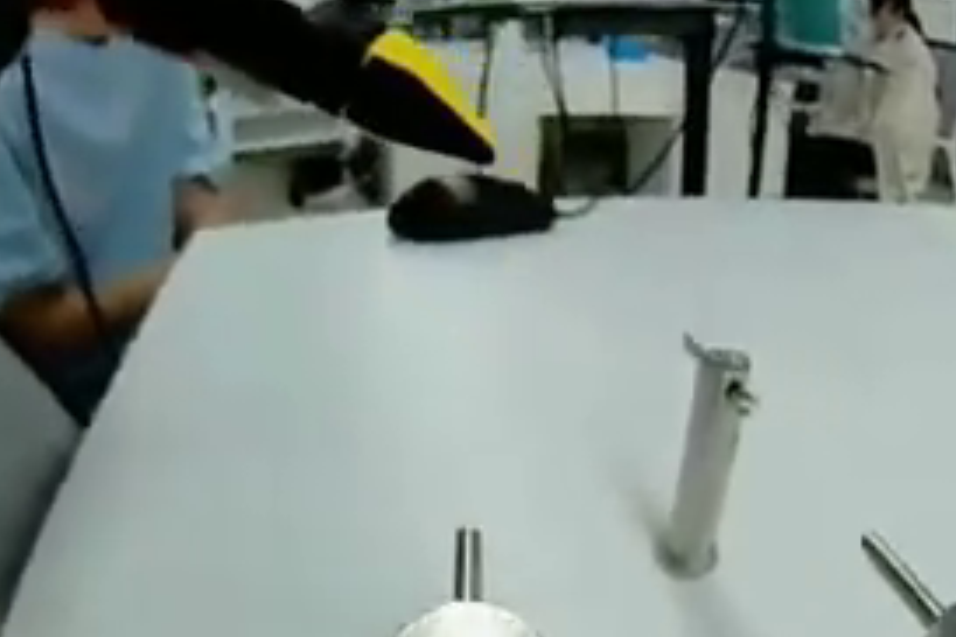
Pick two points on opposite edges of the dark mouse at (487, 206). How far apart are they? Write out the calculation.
Actual size ≈ 11.0 cm
Edge pixels: (386, 217), (550, 200)
Size in the image = √((550 - 386)² + (217 - 200)²) = 165 px
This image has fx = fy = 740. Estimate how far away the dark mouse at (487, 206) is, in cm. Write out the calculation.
Distance = focal length · actual size / size in the image = 740 · 11.0 / 165 = 49.3 cm
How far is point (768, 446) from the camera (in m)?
0.252
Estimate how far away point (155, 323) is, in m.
0.363
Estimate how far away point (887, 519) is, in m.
0.211
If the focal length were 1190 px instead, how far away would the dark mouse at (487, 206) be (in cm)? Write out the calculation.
Distance = focal length · actual size / size in the image = 1190 · 11.0 / 165 = 79.3 cm
